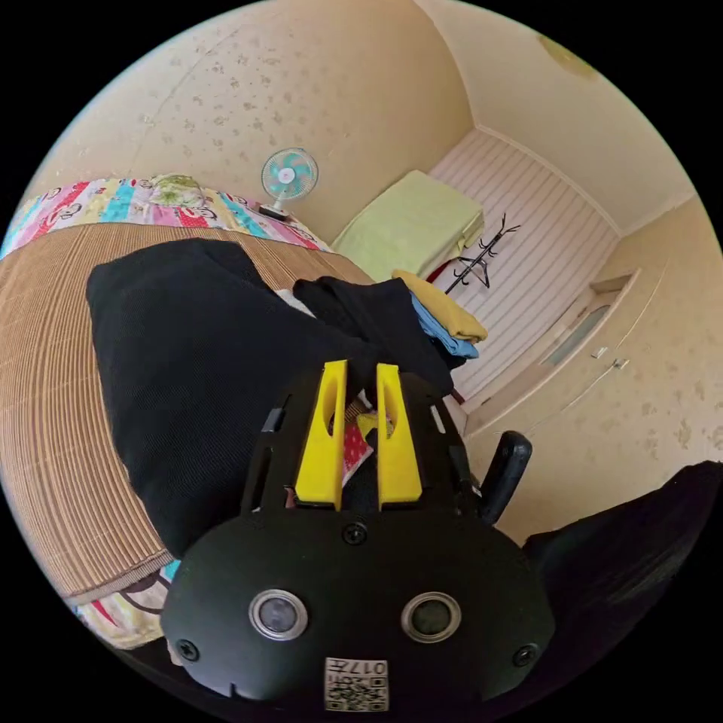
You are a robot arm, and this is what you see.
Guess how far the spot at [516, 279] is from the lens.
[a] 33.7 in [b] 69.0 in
b
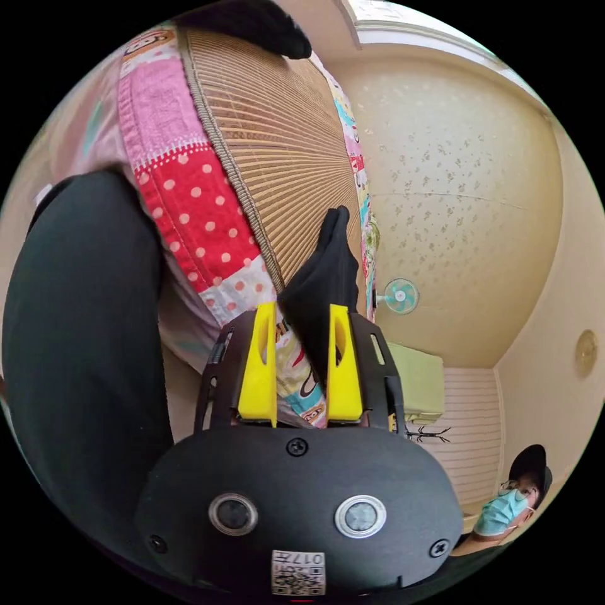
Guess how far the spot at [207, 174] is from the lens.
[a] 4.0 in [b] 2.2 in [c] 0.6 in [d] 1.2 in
a
